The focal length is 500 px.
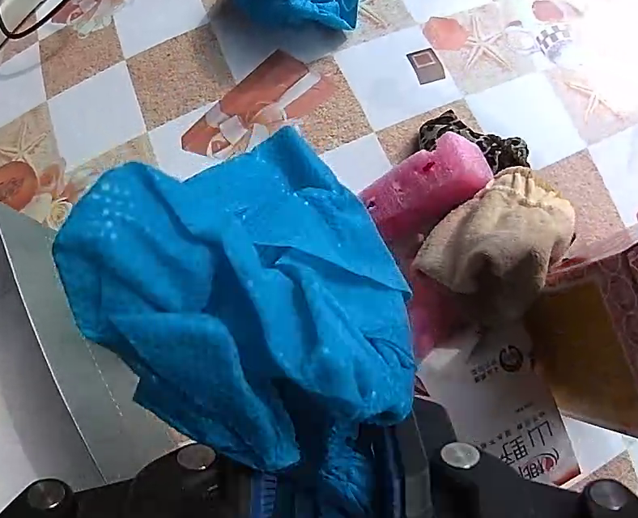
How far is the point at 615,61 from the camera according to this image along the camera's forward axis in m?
0.31

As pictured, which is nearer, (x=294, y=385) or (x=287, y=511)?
(x=294, y=385)

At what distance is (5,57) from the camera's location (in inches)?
12.67

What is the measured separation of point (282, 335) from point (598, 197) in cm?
29.6

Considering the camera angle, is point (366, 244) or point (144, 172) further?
point (366, 244)

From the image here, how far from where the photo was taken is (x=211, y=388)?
0.206 ft

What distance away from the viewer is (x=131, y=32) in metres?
0.32

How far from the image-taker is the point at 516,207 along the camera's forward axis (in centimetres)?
21.3

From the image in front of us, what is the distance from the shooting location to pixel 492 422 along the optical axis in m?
0.21

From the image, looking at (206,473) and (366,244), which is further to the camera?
(366,244)

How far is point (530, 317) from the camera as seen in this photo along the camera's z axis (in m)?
0.22

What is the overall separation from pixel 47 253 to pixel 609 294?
25.8 centimetres

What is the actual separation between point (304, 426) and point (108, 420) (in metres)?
0.16

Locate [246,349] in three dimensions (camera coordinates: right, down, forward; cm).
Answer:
(-1.0, 1.2, 6.6)

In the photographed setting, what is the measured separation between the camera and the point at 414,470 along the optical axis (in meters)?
0.08

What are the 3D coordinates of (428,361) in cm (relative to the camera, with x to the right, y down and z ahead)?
(4.9, 4.6, 21.7)

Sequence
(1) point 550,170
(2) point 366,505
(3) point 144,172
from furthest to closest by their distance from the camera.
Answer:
(1) point 550,170 → (2) point 366,505 → (3) point 144,172

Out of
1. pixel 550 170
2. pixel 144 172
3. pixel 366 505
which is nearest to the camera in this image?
pixel 144 172

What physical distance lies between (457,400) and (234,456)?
16.2cm

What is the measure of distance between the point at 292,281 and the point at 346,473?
3.9 cm

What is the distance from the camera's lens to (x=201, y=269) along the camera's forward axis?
2.42 inches

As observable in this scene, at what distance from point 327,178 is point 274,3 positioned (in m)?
0.22

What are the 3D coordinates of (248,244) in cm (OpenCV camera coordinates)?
(-1.0, -0.2, 6.9)
